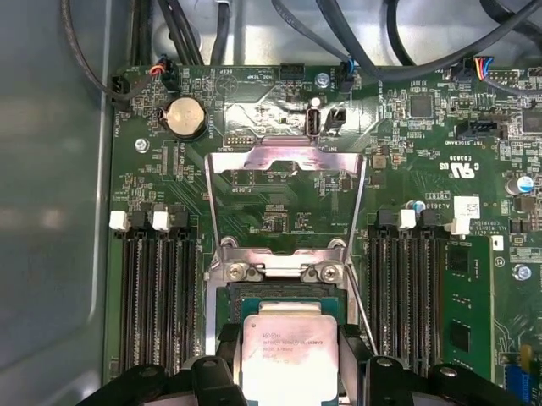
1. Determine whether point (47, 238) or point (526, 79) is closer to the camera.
That would be point (47, 238).
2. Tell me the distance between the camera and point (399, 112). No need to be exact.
Approximately 175 millimeters.
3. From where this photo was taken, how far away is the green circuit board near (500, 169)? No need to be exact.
The camera is 171 millimeters from the green circuit board near (500, 169).
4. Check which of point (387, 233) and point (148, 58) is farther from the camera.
Point (148, 58) is deeper.
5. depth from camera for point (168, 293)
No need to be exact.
It's 169 millimeters away.
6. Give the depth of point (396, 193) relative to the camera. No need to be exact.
The camera is 172 millimeters from point (396, 193).
